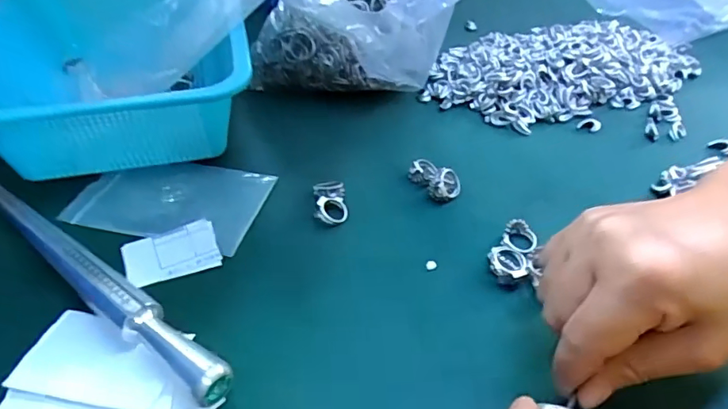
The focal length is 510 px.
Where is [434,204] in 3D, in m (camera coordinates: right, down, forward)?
(0.050, 0.000, 0.362)

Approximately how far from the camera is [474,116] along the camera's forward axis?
439 mm

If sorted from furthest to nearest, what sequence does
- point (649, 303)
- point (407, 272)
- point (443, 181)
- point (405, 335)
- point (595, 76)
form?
1. point (595, 76)
2. point (443, 181)
3. point (407, 272)
4. point (405, 335)
5. point (649, 303)

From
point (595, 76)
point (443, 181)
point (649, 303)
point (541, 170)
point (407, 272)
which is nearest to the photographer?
point (649, 303)

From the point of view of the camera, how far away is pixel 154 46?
1.515ft

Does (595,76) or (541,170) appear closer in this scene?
(541,170)

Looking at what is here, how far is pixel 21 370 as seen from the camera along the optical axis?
0.254 m

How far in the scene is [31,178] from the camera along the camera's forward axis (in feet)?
1.175

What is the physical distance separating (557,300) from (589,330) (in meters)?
0.025

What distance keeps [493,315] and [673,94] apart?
30.9 cm

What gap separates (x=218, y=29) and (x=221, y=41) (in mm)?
16

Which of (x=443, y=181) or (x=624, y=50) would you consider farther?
(x=624, y=50)

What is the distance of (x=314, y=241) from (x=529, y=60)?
26.1 cm

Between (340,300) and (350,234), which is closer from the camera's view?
(340,300)

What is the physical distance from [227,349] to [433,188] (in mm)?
172

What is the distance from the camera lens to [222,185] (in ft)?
1.217

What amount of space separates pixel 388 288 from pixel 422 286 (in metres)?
0.020

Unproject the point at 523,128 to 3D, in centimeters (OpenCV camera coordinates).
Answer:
(13.3, -6.3, 42.6)

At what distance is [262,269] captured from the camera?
0.317 metres

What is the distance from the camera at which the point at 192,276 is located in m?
0.309

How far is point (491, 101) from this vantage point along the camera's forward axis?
0.441 metres

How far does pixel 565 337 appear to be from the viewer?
224 millimetres

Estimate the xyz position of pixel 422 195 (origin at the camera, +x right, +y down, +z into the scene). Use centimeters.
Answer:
(4.2, -0.7, 36.8)
